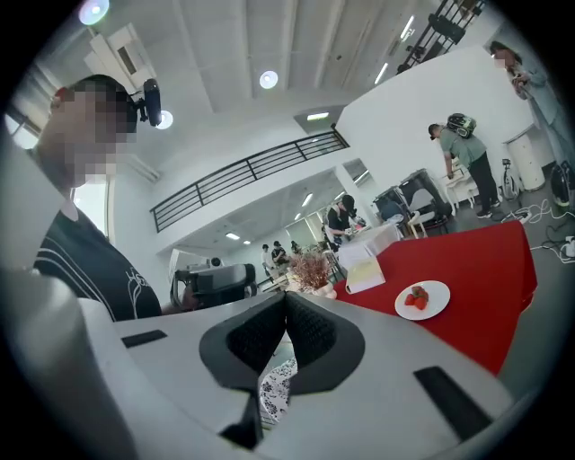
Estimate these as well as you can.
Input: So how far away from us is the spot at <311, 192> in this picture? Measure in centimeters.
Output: It's roughly 461.6 cm from the lens.
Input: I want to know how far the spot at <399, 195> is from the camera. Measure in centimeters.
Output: Roughly 245.1 cm from the viewpoint.
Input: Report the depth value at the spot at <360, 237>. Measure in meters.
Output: About 1.824 m from the camera.
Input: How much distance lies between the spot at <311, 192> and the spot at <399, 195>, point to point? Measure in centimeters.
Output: Approximately 275.2 cm.
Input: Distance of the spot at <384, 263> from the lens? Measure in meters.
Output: 0.567 m, roughly.
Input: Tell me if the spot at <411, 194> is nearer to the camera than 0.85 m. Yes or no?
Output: no
